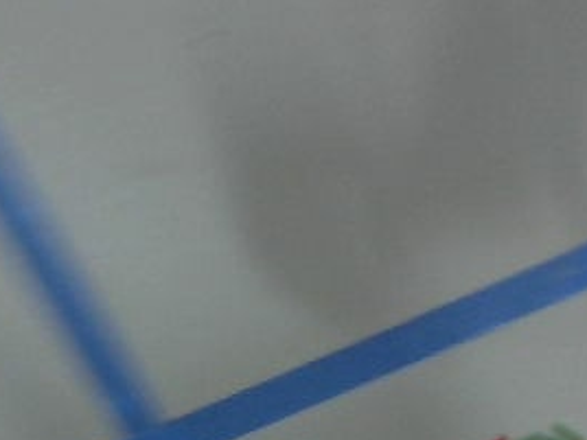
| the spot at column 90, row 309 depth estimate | 9.0 inches |
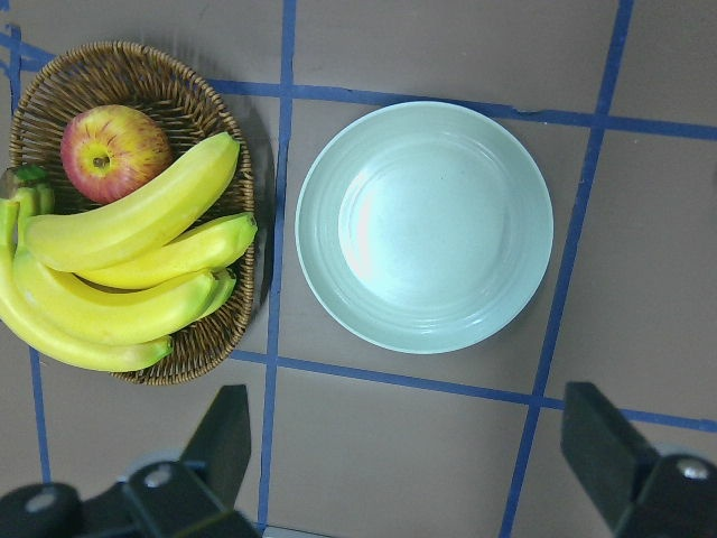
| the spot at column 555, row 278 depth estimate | 16.6 inches |
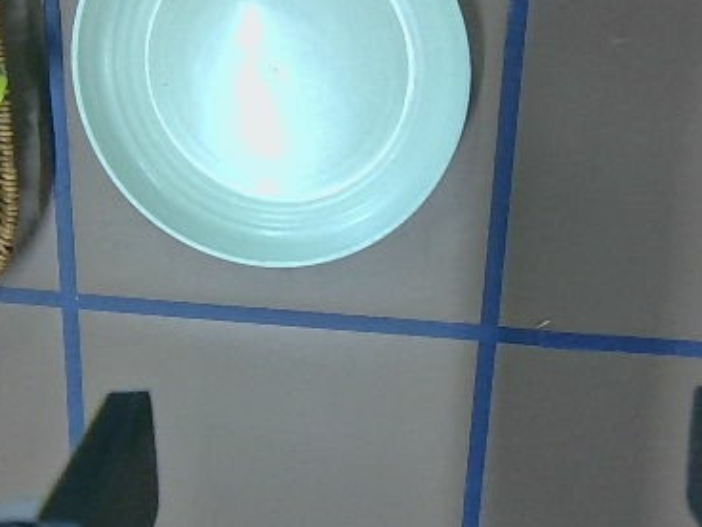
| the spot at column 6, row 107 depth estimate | 17.1 inches |
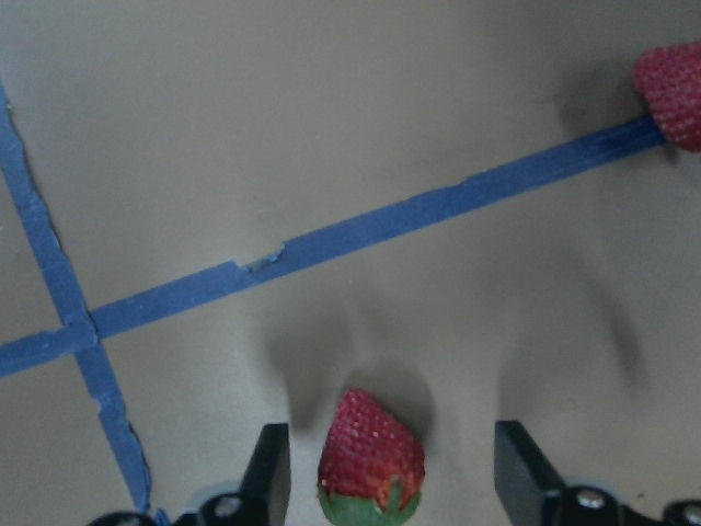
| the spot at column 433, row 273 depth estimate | 6.2 inches |
